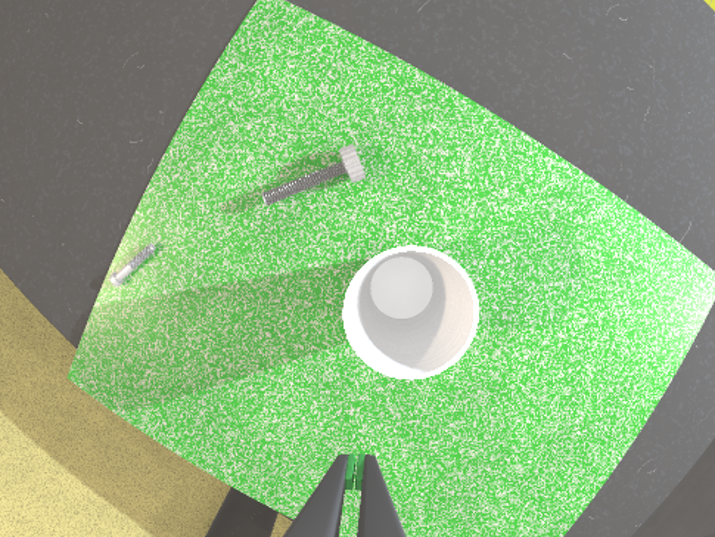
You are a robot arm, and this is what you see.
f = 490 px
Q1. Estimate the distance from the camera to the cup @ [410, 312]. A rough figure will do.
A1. In this image, the depth of the cup @ [410, 312] is roughly 40 cm.

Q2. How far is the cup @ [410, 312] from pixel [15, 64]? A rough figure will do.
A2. The cup @ [410, 312] and pixel [15, 64] are 47 cm apart.

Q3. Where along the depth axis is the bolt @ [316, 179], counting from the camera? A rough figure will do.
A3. From the lens, the bolt @ [316, 179] is about 37 cm away.

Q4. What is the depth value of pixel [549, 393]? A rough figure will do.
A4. The depth of pixel [549, 393] is 40 cm.

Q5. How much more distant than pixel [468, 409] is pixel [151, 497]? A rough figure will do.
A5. The difference in camera distance, pixel [151, 497] minus pixel [468, 409], is 24 cm.

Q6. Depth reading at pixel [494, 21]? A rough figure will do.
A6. The distance from the camera to pixel [494, 21] comes out to 37 cm.

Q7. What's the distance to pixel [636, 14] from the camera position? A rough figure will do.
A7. The distance from the camera to pixel [636, 14] is 37 cm.

